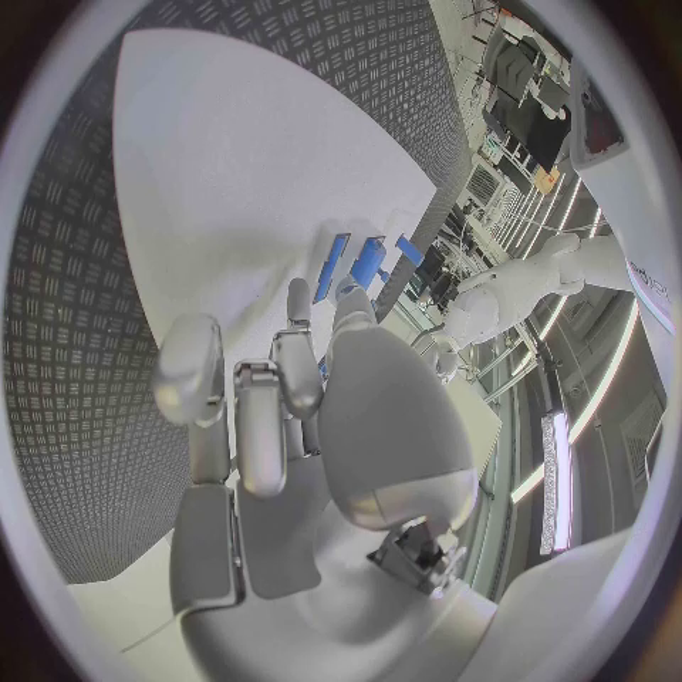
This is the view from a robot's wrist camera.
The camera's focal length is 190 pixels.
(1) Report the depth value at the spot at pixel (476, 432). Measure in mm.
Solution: Close to 1001 millimetres.
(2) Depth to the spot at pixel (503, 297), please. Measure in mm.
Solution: 297 millimetres or so.
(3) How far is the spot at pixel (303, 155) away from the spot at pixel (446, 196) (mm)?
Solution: That's roughly 475 millimetres.
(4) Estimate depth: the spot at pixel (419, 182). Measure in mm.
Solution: It's about 207 millimetres away.
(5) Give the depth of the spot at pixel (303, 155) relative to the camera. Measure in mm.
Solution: That's 79 millimetres.
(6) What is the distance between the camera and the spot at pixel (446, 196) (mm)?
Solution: Around 382 millimetres.
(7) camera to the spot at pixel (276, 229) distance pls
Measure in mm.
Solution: It's roughly 98 millimetres from the lens.
